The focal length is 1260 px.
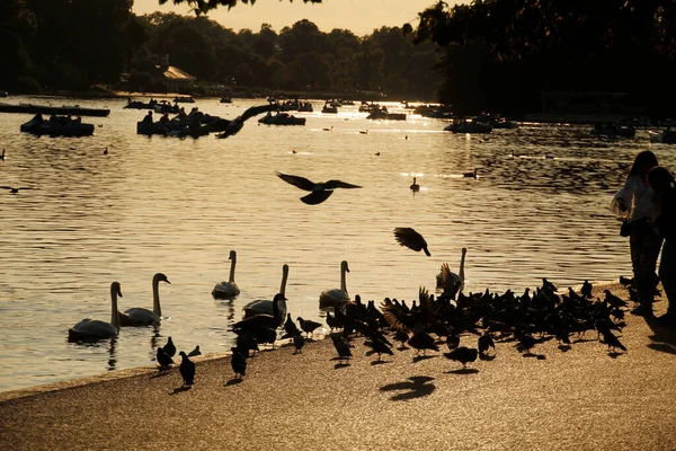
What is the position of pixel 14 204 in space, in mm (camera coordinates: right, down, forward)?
(-11715, -754, 45531)

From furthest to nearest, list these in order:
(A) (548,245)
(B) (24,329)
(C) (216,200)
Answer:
1. (C) (216,200)
2. (A) (548,245)
3. (B) (24,329)

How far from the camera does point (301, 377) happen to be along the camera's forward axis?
1380 centimetres

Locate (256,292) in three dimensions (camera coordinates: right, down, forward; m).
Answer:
(-1.70, 1.40, 26.27)

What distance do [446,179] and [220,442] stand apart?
57954 millimetres

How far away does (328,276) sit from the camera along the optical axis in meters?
29.0

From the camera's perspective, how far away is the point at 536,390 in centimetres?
1278

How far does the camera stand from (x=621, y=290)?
20.5 m

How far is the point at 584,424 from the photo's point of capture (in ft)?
37.1

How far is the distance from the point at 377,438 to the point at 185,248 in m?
23.5

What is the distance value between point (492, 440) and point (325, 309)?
42.9 feet

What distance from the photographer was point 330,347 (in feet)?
52.7

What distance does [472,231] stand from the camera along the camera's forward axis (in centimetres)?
4097

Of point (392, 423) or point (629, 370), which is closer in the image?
point (392, 423)

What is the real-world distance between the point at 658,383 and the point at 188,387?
16.1 feet

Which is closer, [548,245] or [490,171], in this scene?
[548,245]

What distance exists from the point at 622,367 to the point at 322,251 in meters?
20.4

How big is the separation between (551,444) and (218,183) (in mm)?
50868

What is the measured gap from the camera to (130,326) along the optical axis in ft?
72.0

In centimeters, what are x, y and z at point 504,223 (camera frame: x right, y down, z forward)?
(581, -6, 4403)

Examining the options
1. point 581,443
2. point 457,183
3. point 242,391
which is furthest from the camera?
point 457,183

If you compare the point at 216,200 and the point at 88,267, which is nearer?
the point at 88,267

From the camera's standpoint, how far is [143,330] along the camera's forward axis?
21.5m
